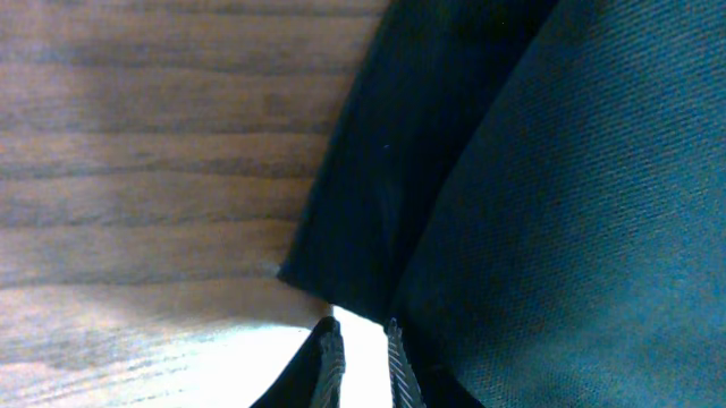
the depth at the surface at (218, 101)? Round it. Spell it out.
eight centimetres
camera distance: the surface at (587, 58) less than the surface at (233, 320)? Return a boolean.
true
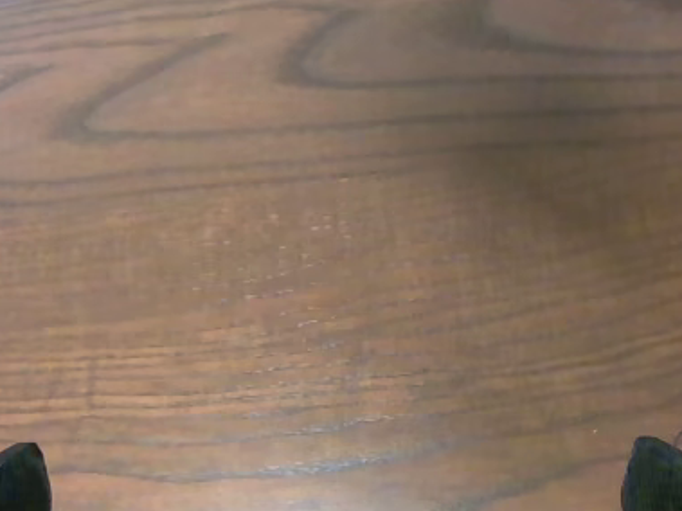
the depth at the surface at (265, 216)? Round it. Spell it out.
thirty centimetres
